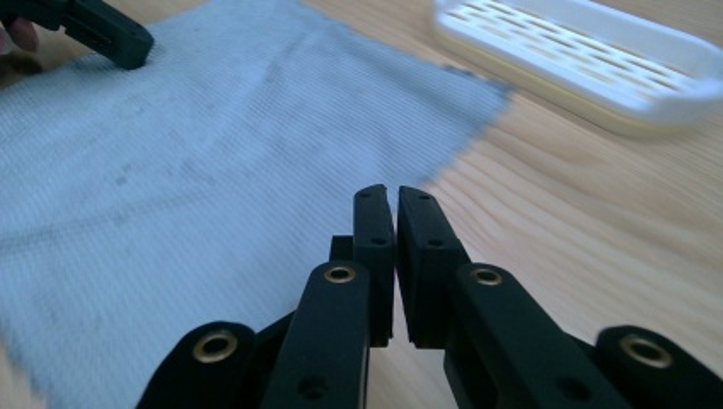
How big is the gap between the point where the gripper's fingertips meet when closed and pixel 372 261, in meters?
0.035

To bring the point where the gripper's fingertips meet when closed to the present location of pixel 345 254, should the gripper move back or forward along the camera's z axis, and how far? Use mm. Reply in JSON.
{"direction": "back", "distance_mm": 25}

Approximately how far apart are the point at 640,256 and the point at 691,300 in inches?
0.83

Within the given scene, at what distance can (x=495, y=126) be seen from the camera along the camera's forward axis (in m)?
0.194

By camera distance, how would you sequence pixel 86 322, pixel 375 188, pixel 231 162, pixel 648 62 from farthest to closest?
pixel 648 62, pixel 231 162, pixel 86 322, pixel 375 188

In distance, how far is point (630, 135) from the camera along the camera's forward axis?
7.17 inches

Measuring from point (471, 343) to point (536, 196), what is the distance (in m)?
0.120

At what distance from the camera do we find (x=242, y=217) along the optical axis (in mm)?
163

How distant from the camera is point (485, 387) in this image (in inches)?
2.39

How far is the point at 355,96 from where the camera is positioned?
212 millimetres

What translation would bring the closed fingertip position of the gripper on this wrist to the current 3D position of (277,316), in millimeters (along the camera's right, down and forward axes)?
(-40, 35, 24)

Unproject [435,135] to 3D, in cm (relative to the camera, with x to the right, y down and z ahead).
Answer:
(3.9, -3.5, 19.1)

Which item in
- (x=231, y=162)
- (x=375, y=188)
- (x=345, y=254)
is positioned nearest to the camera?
(x=345, y=254)

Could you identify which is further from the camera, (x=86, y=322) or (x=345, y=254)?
(x=86, y=322)

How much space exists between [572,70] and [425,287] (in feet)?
0.582

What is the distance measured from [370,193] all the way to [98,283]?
0.119 metres

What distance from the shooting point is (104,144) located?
0.630 feet

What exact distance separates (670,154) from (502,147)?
0.081 m

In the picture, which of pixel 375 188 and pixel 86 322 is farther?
pixel 86 322

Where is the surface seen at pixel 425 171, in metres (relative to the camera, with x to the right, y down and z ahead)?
(0.031, -0.016, 0.176)

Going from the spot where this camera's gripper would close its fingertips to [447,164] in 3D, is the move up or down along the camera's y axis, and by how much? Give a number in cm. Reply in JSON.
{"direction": "up", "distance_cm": 2.6}

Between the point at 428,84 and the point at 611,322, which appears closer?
the point at 611,322

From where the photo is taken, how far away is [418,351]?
0.128m

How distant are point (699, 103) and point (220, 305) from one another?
23.0 centimetres

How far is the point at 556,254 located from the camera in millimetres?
149

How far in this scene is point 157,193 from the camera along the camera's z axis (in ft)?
0.564

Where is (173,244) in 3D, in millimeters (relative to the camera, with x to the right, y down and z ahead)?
(-79, 17, 155)
